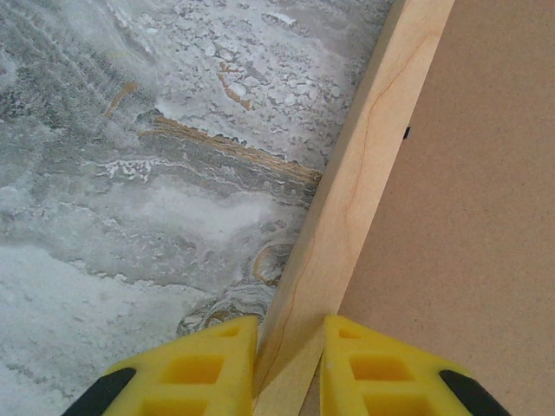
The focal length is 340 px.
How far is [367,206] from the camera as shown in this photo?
0.095m

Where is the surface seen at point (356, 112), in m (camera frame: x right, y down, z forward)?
(0.021, -0.027, 0.097)

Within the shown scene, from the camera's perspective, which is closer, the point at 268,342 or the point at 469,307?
the point at 268,342

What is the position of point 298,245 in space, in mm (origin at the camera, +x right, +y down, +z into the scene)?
(5, 11, 99)

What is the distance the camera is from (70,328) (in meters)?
0.092

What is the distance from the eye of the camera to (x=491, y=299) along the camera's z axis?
113 millimetres

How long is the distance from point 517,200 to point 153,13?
133 millimetres

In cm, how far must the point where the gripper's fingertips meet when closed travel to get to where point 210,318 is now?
2.4

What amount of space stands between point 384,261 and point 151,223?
71 mm

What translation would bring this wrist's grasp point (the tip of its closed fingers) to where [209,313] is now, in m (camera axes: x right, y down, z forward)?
(-0.023, -0.004, 0.007)

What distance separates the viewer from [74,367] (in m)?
0.092

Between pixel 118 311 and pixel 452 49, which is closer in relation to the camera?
pixel 118 311

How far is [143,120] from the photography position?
99 millimetres

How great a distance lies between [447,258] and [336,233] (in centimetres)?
4.4

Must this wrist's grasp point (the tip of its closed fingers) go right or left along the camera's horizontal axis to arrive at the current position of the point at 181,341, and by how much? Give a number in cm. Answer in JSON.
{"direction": "left", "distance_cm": 2.3}

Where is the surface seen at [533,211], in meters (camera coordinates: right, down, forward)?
(0.088, 0.001, 0.118)

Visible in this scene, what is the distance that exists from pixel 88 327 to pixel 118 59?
0.252 feet

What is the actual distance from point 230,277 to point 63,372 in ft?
0.167

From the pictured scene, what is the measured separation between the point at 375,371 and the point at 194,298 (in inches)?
2.13

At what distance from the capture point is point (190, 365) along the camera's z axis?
0.070 m

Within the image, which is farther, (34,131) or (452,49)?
(452,49)

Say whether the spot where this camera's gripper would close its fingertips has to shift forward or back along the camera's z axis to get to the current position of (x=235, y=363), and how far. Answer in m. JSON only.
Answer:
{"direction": "back", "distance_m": 0.028}

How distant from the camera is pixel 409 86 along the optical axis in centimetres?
9.9

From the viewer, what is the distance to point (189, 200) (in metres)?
0.101

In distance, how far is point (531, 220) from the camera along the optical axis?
11.8 centimetres
